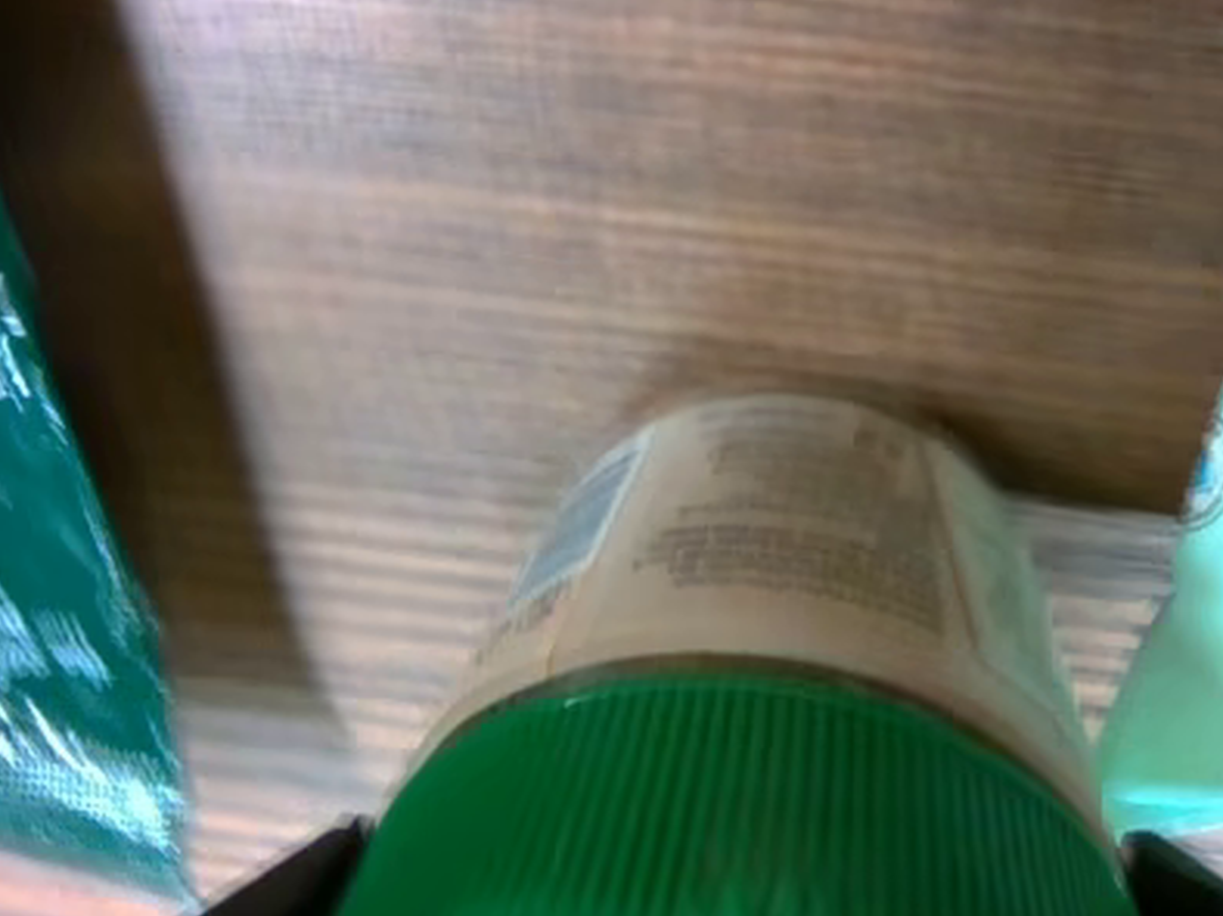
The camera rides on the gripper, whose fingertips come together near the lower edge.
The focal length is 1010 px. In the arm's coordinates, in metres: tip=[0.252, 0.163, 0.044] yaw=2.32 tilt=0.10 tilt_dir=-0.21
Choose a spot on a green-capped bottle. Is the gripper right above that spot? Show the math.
Green-capped bottle: pixel (755, 560)
Spot straight below the gripper: (778, 571)
Error right in the image ≈ 0.000 m
Error up in the image ≈ 0.028 m
Image right, in the arm's axes = (cos(yaw), sin(yaw)) = (cos(2.32), sin(2.32)) = (-0.681, 0.732)
Image up, in the arm's axes = (-sin(yaw), cos(yaw)) = (-0.732, -0.681)
Move = error right * image right + error up * image up = 0.000 * (-0.681, 0.732) + 0.028 * (-0.732, -0.681) = (-0.020, -0.019) m
Target = tip + move = (0.252, 0.163) + (-0.020, -0.019) = (0.232, 0.144) m
Distance to move = sqrt((-0.020)^2 + (-0.019)^2) = 0.028 m
Lined up (within 0.02 m)? 0.028 >= 0.02, so no
